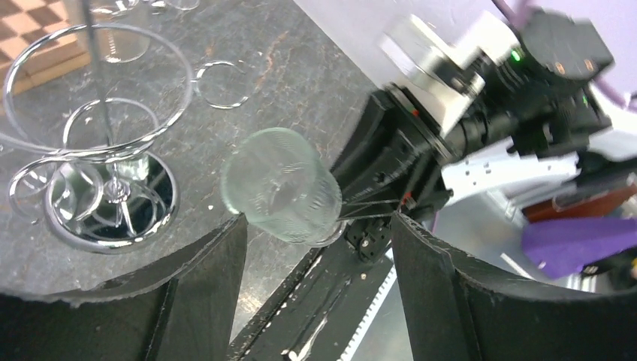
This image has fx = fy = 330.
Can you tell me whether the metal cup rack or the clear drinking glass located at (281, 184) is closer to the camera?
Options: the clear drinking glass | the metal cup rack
the clear drinking glass
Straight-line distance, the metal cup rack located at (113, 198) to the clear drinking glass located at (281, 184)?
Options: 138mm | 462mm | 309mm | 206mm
309mm
